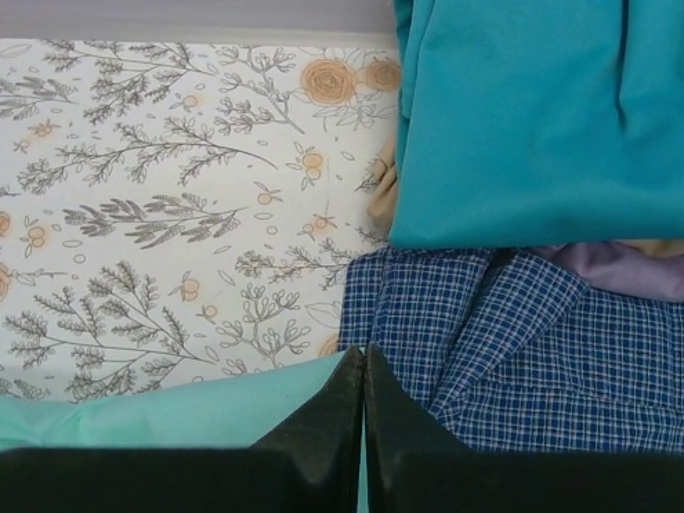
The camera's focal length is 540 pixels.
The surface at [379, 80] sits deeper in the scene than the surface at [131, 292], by 3 inches.
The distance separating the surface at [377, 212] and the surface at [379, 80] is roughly 5 inches.
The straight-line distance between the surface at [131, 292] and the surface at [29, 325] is 2 inches.
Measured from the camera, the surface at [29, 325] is 13 inches away.
